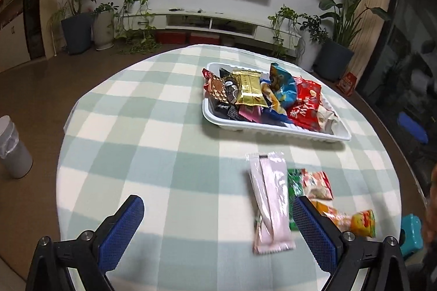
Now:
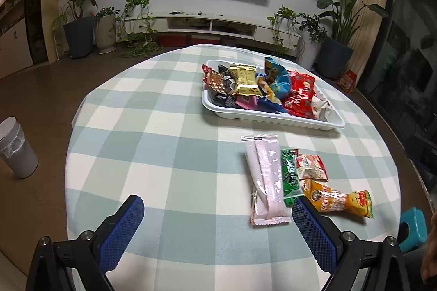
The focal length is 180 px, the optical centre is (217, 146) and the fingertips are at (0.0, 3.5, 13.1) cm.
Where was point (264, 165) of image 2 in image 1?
[269, 188]
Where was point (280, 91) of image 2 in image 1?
[286, 101]
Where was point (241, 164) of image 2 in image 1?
[244, 184]
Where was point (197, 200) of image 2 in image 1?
[197, 225]
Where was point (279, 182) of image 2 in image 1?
[285, 206]
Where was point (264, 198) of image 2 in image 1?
[269, 225]
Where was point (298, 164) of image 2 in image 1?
[304, 185]
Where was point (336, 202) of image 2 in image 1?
[342, 225]
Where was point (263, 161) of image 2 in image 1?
[269, 183]
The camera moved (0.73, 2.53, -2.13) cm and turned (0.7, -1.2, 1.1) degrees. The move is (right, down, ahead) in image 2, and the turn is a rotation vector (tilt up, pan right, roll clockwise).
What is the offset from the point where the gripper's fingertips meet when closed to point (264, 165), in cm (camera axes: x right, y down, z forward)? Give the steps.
In image 1: (269, 188)
Lens distortion: small
With the camera's turn undone = (269, 188) rotated by (-0.7, 1.2, -1.1) degrees = (274, 190)
Shift in y = 190 - 165 = 25 px
Pixels from centre = 190 - 146 = 44 px
Depth = (focal length * move down - pixels from centre * move ahead) / shift = (180 * 2.53 - 44 * (-2.13)) / 25 = (455.4 - (-93.72)) / 25 = 549.12 / 25 = 22.0 cm
Right of the camera = (x - centre x) * depth / focal length = (264 - 217) * 22.0 / 180 = 5.7 cm
Down from the camera = (y - centre y) * depth / focal length = (165 - 146) * 22.0 / 180 = 2.3 cm
From the fingertips = (right, down, depth) - fingertips = (5.7, 2.3, 22.0) - (0.0, 3.5, 13.1) = (5.7, -1.2, 8.9) cm
Between the fingers? no
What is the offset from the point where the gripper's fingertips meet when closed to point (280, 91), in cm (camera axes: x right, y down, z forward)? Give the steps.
In image 1: (286, 101)
Lens distortion: small
With the camera's turn undone = (286, 101) rotated by (-0.7, 1.2, -1.1) degrees = (289, 102)
Shift in y = 102 - 91 = 11 px
Pixels from centre = 102 - 146 = -44 px
Depth = (focal length * move down - pixels from centre * move ahead) / shift = (180 * 2.53 - (-44) * (-2.13)) / 11 = (455.4 - 93.72) / 11 = 361.68 / 11 = 32.9 cm
Right of the camera ~ 12.3 cm
Down from the camera ~ -10.9 cm
From the fingertips = (right, down, depth) - fingertips = (12.3, -10.9, 32.9) - (0.0, 3.5, 13.1) = (12.3, -14.4, 19.8) cm
Between the fingers? no
